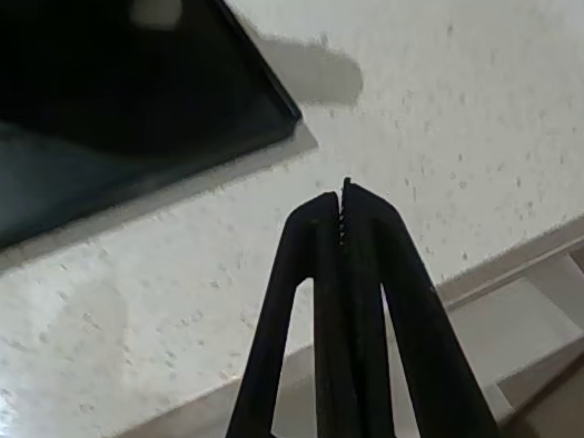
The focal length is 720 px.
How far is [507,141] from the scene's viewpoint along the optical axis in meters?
0.379

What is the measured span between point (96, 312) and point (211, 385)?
5.9cm

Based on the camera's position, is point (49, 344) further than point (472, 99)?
No

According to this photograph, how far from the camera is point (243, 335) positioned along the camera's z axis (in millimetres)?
310

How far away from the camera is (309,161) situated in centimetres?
36.2

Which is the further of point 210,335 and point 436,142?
point 436,142

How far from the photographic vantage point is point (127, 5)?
14.35 inches

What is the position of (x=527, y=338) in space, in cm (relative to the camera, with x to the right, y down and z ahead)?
(23.9, 12.2, 73.0)

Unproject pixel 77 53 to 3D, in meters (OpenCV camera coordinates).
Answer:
(-0.107, -0.082, 0.360)

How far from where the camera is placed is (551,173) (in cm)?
37.2

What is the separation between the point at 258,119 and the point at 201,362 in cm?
12.8

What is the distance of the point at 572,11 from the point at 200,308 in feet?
0.943

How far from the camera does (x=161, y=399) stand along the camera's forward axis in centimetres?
29.3

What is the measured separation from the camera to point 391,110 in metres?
0.384

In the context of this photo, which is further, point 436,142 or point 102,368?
point 436,142

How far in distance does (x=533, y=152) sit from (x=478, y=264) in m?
0.076

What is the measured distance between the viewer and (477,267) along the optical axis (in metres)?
0.343

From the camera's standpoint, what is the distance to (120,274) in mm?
319

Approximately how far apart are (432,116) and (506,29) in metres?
0.083

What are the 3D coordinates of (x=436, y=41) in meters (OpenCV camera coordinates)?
(0.082, -0.100, 0.412)

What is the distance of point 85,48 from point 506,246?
0.229m
